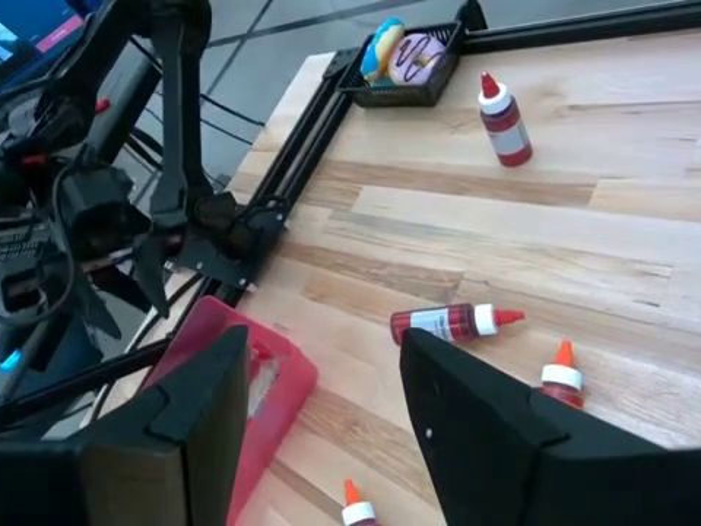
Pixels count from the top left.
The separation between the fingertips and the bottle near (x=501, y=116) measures 449 mm.
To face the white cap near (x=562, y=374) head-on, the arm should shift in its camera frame down.
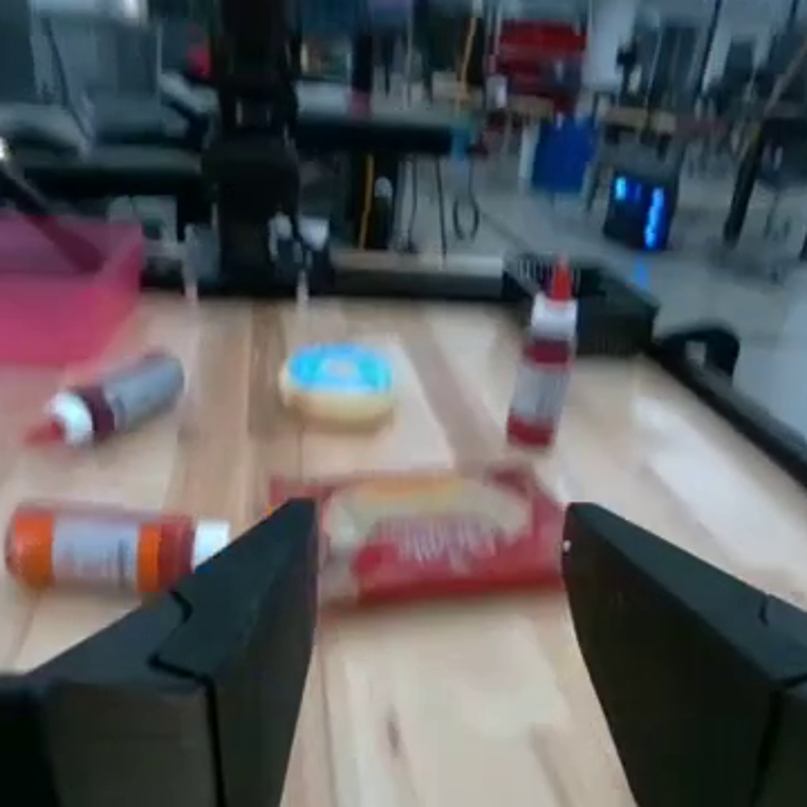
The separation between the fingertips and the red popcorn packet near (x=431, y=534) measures 258 mm.
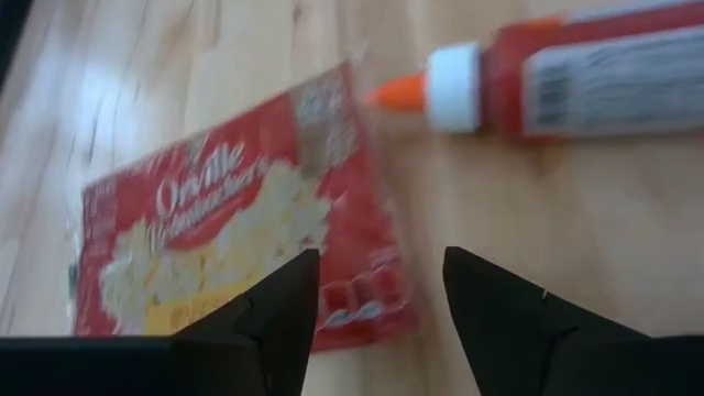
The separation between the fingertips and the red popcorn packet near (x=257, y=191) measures 56 mm.
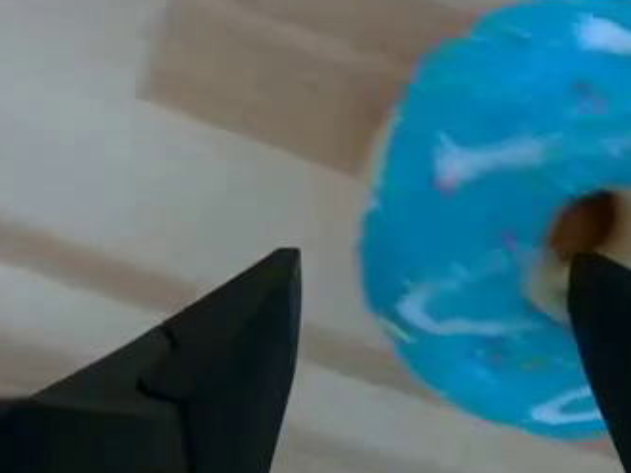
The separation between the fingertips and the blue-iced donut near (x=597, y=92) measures 41 mm.
